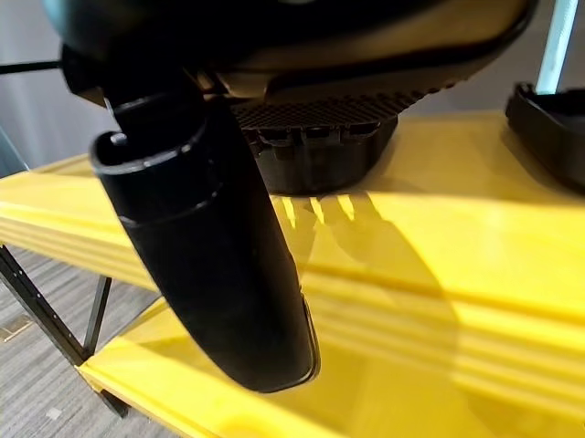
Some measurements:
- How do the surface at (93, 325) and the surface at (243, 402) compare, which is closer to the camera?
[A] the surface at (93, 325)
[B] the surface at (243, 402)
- [B]
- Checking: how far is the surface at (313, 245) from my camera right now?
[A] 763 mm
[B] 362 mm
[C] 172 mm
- [C]
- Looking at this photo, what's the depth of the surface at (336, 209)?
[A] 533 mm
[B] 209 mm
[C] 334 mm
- [B]
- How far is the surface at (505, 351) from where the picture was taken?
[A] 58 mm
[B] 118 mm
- [B]
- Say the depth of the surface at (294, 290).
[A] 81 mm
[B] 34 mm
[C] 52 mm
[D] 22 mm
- [A]
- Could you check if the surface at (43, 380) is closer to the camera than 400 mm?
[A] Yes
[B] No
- [B]
